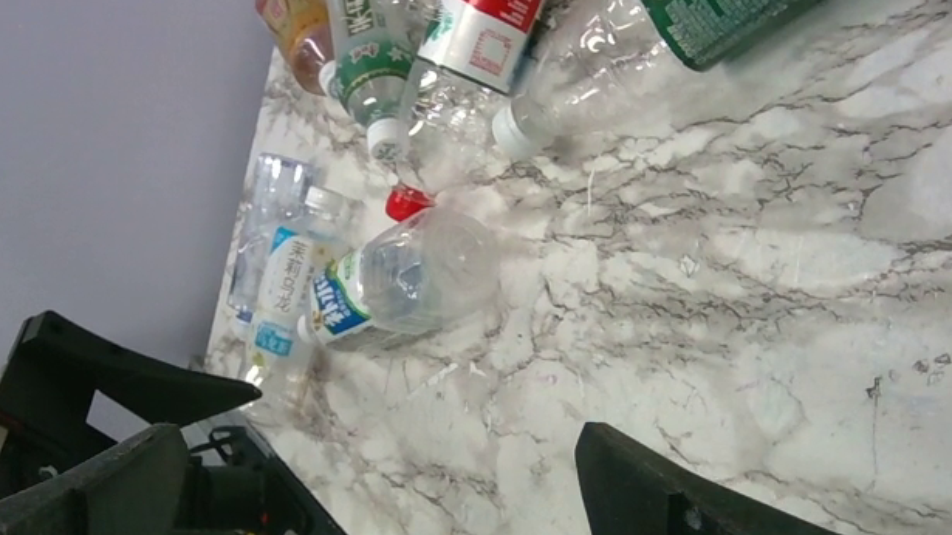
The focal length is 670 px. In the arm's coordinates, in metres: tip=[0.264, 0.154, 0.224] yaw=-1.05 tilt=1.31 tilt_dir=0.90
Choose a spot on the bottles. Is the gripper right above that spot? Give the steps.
Bottles: pixel (395, 279)
Where the gripper would land: (811, 464)
Gap right in the picture ≈ -0.196 m
Gap up in the picture ≈ 0.123 m
Picture right, in the arm's axes = (cos(yaw), sin(yaw)) = (cos(-1.05), sin(-1.05)) = (0.498, -0.867)
Picture up, in the arm's axes = (-sin(yaw), cos(yaw)) = (0.867, 0.498)
Move = gap right × picture right + gap up × picture up = -0.196 × (0.498, -0.867) + 0.123 × (0.867, 0.498) = (0.009, 0.231) m
Goal = tip + move = (0.264, 0.154) + (0.009, 0.231) = (0.273, 0.385) m
Length of the move = √(0.009² + 0.231²) = 0.231 m
Lined up (within 0.02 m)? 0.231 ≥ 0.02, so no
